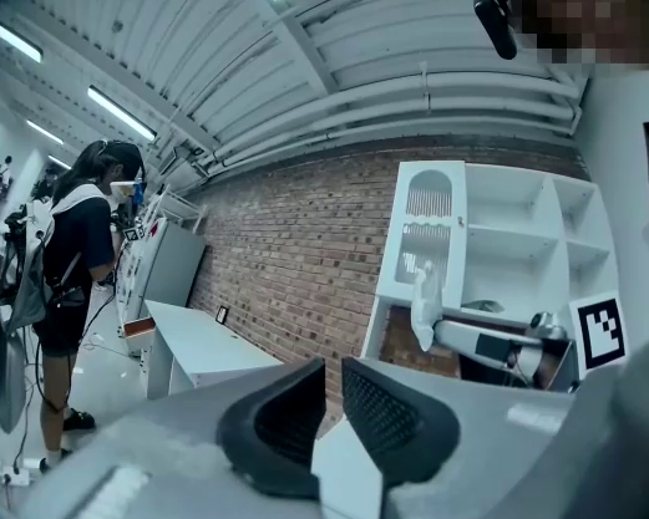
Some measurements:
Prompt: The surface at (206,339) or the surface at (346,132): which one is nearer the camera?
Response: It looks like the surface at (206,339) is nearer.

Prompt: The surface at (385,192) or the surface at (287,182): which one is nearer the camera?
Response: It looks like the surface at (385,192) is nearer.

Prompt: The surface at (187,194) or the surface at (331,274): which one is nearer the camera?
Response: It looks like the surface at (331,274) is nearer.

Prompt: Given 0.6 m, is the surface at (344,110) nearer the camera than that? True or false?
Response: False.

Prompt: What's the as-the-crow-flies distance from the surface at (346,132) to the surface at (287,182)?
Response: They're about 0.68 m apart.

Prompt: how far away is the surface at (344,110) from the surface at (206,339)
Response: They're about 2.04 m apart.

